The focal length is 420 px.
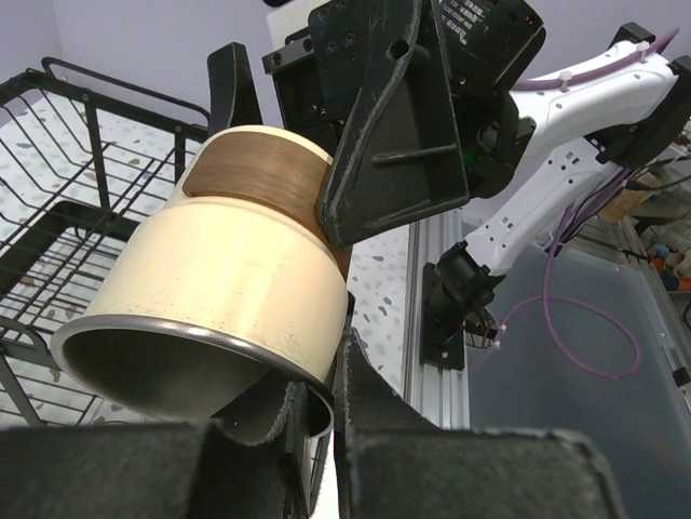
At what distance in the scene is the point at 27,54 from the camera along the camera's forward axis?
70.4cm

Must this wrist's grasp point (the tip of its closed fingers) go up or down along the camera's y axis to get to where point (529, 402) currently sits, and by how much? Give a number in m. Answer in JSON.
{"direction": "down", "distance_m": 0.189}

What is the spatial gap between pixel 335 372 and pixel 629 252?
1124 millimetres

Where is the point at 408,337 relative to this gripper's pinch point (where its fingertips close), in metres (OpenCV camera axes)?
(0.095, 0.091, 0.501)

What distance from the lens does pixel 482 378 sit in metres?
0.64

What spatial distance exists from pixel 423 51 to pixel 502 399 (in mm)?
580

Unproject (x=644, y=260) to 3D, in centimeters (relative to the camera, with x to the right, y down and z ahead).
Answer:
(69.8, -0.7, 99.7)

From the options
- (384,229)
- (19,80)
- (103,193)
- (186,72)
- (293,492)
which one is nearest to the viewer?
(293,492)

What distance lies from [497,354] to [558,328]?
16.8cm

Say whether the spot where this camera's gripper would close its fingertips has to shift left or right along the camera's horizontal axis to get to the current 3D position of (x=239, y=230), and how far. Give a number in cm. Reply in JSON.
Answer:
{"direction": "left", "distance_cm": 2.1}

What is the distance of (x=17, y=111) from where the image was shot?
27.64 inches

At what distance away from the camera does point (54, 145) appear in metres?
0.68

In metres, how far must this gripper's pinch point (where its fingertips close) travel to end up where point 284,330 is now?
0.05

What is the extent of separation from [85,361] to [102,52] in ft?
2.86

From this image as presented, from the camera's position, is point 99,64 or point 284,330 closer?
point 284,330

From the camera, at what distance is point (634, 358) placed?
2.544ft

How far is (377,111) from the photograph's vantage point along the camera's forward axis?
5.73 inches

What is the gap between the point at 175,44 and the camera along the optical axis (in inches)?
29.36

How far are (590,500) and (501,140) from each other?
30.3 cm

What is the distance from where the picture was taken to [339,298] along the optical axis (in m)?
0.12

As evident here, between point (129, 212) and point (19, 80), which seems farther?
point (129, 212)

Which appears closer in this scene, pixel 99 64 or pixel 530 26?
pixel 530 26

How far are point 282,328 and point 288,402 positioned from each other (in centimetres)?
2.3

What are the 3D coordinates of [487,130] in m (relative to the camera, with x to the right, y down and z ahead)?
(0.096, -0.094, 0.297)

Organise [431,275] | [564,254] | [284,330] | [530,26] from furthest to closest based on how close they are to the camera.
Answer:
[564,254] > [431,275] > [530,26] > [284,330]

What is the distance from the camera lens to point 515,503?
0.03 m

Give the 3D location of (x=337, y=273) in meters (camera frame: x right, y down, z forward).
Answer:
(-0.005, 0.003, 0.127)
